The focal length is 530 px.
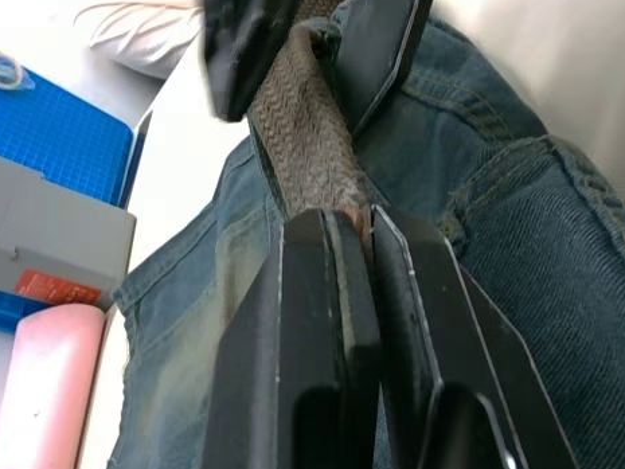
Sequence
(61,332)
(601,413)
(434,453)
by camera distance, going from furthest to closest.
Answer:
1. (61,332)
2. (601,413)
3. (434,453)

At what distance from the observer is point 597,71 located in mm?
180

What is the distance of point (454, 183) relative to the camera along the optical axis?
18.3 cm

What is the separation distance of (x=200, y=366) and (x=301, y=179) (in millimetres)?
211

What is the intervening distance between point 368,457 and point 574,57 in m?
0.180

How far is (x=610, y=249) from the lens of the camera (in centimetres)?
12.4

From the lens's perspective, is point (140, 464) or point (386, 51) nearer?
point (386, 51)

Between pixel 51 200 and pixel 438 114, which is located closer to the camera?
pixel 438 114

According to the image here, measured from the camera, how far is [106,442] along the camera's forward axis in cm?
43.6

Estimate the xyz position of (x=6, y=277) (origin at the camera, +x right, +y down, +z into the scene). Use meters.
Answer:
(-0.301, 0.042, 0.520)

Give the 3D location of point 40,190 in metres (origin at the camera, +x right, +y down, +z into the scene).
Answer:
(-0.286, -0.047, 0.556)

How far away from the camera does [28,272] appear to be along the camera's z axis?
515mm

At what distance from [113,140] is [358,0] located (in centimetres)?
68.8

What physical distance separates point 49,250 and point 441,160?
451mm

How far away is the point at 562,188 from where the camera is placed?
142 mm

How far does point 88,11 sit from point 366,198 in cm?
91.9

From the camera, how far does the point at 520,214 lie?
0.148 m

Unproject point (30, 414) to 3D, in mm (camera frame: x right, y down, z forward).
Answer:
(-257, 164, 485)

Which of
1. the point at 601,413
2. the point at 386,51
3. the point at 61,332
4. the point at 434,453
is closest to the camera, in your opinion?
the point at 434,453

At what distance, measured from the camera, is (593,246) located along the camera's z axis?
5.04 inches

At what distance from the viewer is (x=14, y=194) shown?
53.1 cm

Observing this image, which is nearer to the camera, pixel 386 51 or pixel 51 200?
pixel 386 51

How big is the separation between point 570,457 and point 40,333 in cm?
56.2
